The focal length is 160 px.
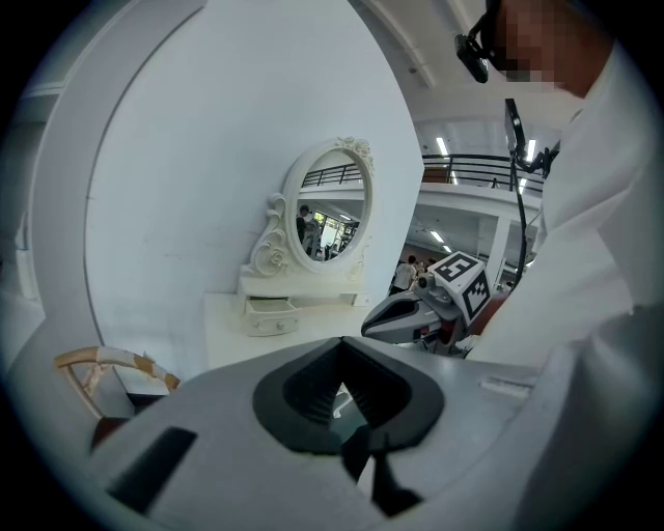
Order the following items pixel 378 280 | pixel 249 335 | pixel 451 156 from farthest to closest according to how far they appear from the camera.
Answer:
1. pixel 451 156
2. pixel 378 280
3. pixel 249 335

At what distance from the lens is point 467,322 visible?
0.172 m

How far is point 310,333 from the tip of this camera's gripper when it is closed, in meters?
0.498

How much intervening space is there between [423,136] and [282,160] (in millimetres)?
6147

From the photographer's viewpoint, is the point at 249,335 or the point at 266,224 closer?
the point at 249,335

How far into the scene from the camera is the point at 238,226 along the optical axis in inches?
21.32

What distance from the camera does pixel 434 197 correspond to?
3.082 metres

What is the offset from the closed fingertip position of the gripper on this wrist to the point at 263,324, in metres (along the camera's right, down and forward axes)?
(-0.224, 0.123, 0.314)

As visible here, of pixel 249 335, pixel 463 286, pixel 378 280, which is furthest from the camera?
pixel 378 280

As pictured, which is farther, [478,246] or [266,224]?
[478,246]

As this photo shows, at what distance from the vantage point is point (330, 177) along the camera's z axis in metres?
0.758

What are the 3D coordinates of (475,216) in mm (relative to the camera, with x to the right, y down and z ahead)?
(3188, -1111, 2781)

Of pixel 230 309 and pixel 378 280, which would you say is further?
pixel 378 280

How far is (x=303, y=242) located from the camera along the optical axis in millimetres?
763

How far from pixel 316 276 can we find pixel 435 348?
2.188 ft

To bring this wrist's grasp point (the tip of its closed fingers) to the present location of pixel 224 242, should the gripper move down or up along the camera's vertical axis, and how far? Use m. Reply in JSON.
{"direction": "up", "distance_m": 0.141}

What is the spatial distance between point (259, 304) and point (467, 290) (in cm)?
58.0

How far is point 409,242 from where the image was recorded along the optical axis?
18.595ft

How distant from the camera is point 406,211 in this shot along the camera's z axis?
54.39 inches

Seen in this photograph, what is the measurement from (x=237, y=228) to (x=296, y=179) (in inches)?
11.96

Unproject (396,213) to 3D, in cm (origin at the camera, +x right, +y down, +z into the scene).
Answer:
(52.3, -44.4, 125.5)

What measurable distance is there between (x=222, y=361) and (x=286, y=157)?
2.407ft

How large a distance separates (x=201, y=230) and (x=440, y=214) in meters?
4.916

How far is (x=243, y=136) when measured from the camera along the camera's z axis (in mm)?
432

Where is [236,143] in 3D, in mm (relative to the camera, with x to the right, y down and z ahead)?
(-364, -444, 429)

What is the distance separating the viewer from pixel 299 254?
69.0cm

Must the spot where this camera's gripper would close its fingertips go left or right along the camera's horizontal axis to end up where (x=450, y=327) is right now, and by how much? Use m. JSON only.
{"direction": "right", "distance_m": 0.155}
